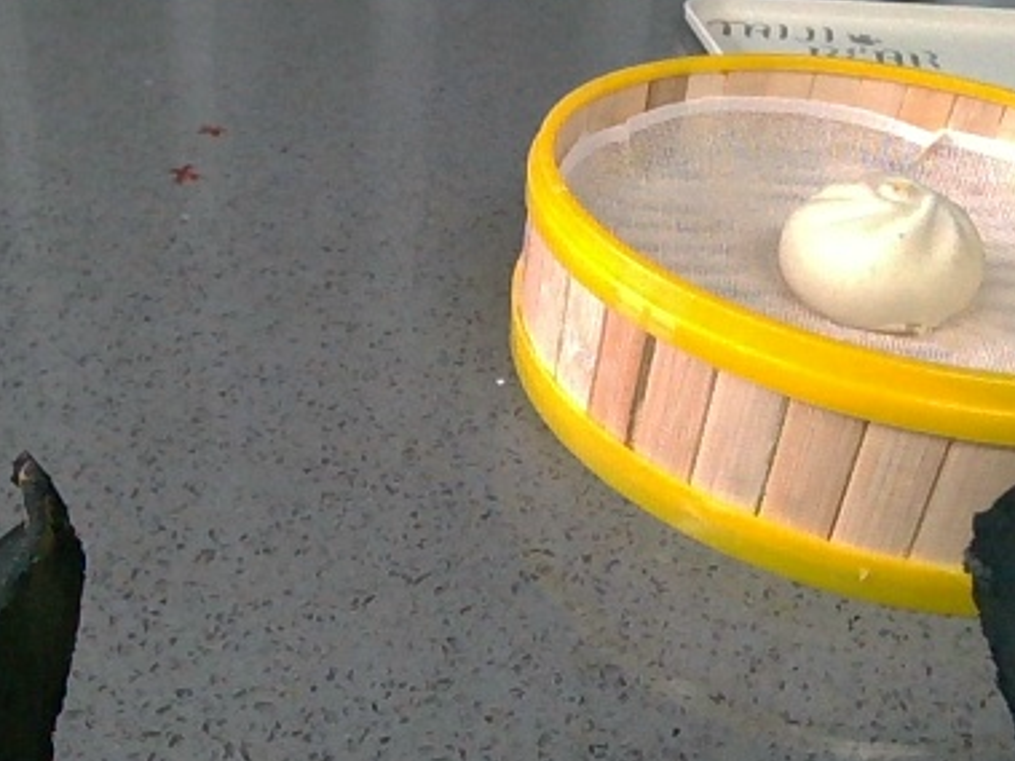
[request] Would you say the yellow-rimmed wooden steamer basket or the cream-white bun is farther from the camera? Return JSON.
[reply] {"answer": "cream-white bun"}
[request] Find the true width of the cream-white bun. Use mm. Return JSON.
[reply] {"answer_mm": 58}
